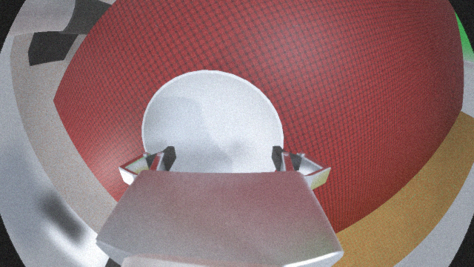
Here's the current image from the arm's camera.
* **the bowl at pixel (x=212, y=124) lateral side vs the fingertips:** Left.
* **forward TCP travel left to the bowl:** 7.5 cm.
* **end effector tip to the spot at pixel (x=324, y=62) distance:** 18.4 cm.
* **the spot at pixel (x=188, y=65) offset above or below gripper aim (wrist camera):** 8.2 cm up.
